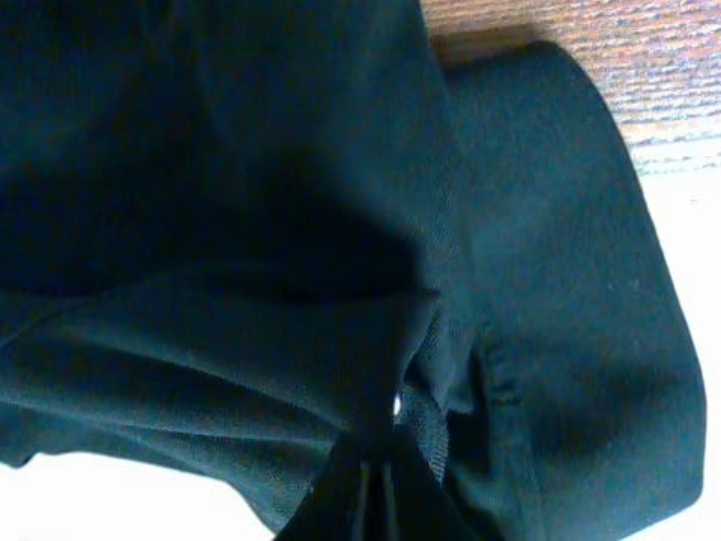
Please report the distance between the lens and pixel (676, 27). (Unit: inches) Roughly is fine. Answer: Approximately 5 in
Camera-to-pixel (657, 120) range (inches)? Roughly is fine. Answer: Approximately 5 in
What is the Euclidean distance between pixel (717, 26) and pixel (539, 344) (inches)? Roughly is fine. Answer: Approximately 4 in
